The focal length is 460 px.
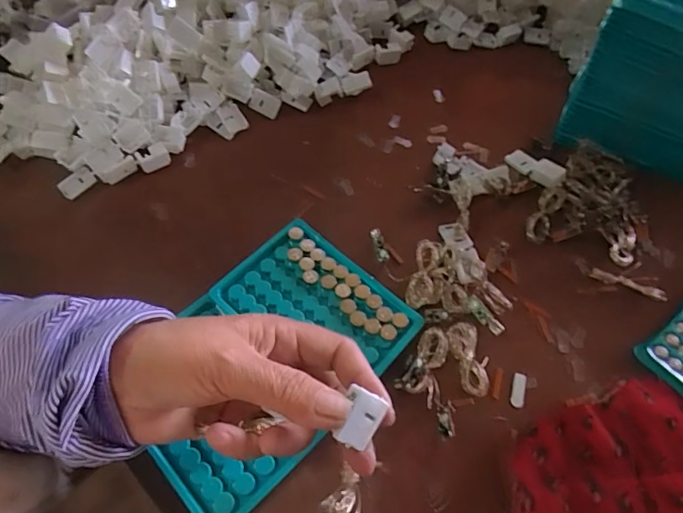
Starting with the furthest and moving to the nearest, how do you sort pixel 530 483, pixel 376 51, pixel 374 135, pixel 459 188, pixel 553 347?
pixel 376 51, pixel 374 135, pixel 459 188, pixel 553 347, pixel 530 483

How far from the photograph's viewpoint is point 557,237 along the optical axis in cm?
38.8

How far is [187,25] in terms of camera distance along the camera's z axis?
418mm

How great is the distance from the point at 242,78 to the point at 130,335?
0.289 metres

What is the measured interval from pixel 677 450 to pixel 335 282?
0.834 feet

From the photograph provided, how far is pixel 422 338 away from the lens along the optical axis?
32.8 centimetres

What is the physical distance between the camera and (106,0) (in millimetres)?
417

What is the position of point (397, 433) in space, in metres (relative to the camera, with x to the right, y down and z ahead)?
(0.037, 0.117, 0.302)

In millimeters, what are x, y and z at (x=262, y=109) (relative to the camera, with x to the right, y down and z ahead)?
(-78, -145, 449)

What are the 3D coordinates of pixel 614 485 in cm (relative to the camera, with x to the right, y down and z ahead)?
(17.2, 14.4, 28.7)

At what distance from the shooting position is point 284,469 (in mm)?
285

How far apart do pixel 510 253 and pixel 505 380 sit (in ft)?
0.343

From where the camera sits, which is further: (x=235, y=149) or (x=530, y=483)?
(x=235, y=149)

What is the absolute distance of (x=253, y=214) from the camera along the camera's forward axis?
1.277ft

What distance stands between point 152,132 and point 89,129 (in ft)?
0.162

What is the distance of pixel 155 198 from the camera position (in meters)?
0.393

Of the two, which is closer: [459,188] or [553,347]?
[553,347]

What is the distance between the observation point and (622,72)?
0.372 meters

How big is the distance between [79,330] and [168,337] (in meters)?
0.043

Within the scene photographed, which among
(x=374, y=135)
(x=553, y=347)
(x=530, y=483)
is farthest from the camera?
(x=374, y=135)

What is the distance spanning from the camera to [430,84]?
19.37 inches

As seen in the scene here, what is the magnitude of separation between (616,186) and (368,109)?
0.242 metres

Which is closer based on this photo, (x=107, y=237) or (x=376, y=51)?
(x=107, y=237)
